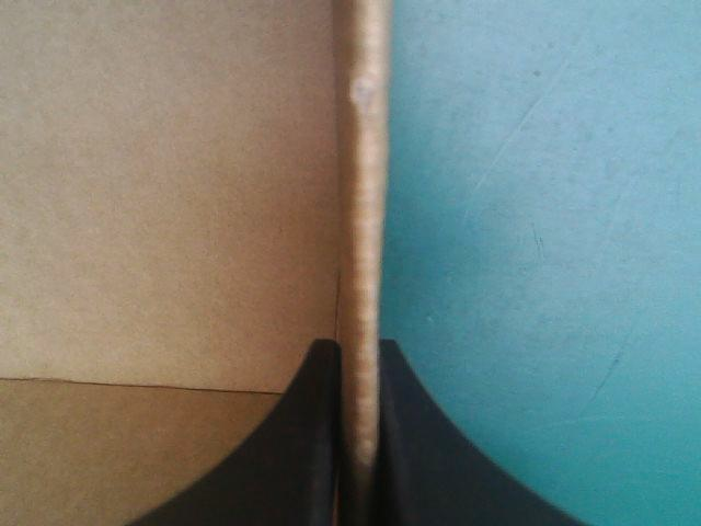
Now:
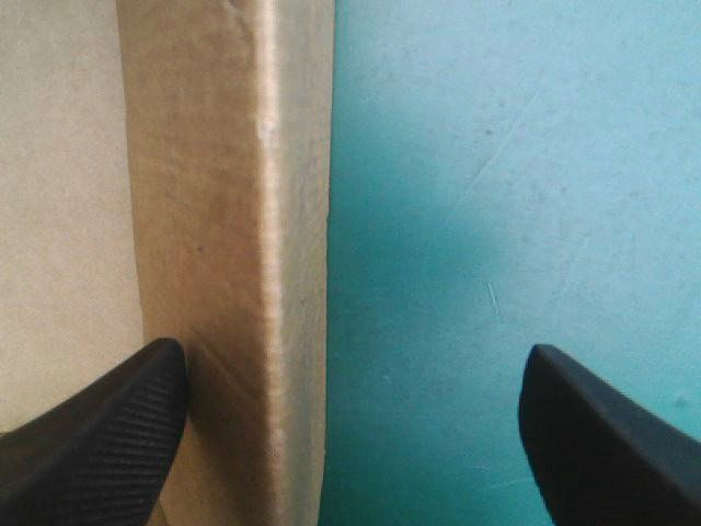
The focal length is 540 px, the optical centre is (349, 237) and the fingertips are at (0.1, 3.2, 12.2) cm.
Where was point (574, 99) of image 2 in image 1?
[621, 39]
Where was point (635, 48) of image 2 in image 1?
out of view
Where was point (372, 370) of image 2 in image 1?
[418, 312]
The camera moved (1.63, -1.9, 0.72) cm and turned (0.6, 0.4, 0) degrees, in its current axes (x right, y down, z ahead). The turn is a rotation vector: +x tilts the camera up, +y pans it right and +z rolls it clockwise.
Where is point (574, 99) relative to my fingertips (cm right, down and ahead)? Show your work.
Match in image 1: (621, 39)
Lens distortion: small
Without the rotation = (621, 39) rotated by (-0.6, -0.4, 0) degrees = (615, 46)
Parallax in y = 46 - 99 = -53 px
Pixels from centre = 46 - 237 = -191 px
Depth = (focal length * move down - pixels from centre * move ahead) / parallax = (540 * (-1.9) - (-191) * 0.72) / (-53) = (-1026 - (-137.52)) / (-53) = -888.48 / (-53) = 16.8 cm
Right of the camera = (x - centre x) * depth / focal length = (574 - 349) * 16.8 / 540 = 7.0 cm
Down from the camera = (y - centre y) * depth / focal length = (99 - 237) * 16.8 / 540 = -4.3 cm
From the fingertips = (right, down, depth) - fingertips = (7.0, -4.3, 16.8) - (0.1, 3.2, 12.2) = (6.9, -7.5, 4.6) cm
Between the fingers? no
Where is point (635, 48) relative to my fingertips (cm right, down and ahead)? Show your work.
Match in image 1: out of view, so can't triangulate
Depth ~ 16.9 cm
Right of the camera = (x - centre x) * depth / focal length = (635 - 349) * 16.9 / 540 = 9.0 cm
Down from the camera = (y - centre y) * depth / focal length = (48 - 237) * 16.9 / 540 = -5.9 cm
From the fingertips = (right, down, depth) - fingertips = (9.0, -5.9, 16.9) - (0.1, 3.2, 12.2) = (8.9, -9.1, 4.7) cm
Between the fingers? no
